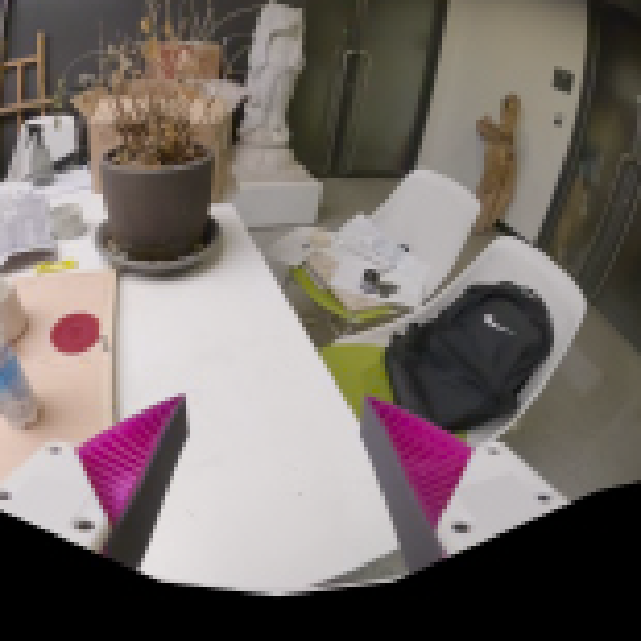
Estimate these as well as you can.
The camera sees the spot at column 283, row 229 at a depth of 8 feet.
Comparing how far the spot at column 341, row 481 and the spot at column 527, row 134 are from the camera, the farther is the spot at column 527, row 134.
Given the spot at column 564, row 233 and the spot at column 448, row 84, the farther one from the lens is the spot at column 448, row 84.
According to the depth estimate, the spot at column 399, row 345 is 3 feet from the camera.
